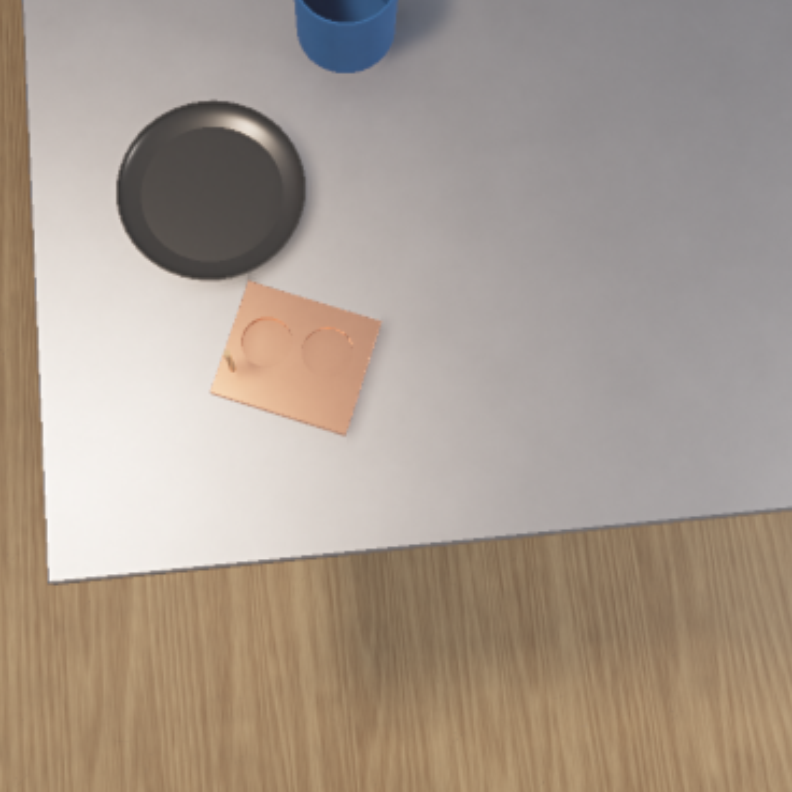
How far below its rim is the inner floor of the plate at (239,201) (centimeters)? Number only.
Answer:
1
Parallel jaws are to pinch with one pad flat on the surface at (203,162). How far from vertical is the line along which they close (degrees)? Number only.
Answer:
0
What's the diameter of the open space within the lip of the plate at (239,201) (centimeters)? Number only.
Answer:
15
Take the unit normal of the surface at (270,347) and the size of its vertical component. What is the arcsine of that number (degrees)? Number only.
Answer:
90
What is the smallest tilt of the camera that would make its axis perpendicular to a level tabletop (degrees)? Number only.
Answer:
11
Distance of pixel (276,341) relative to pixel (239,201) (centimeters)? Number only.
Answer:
12
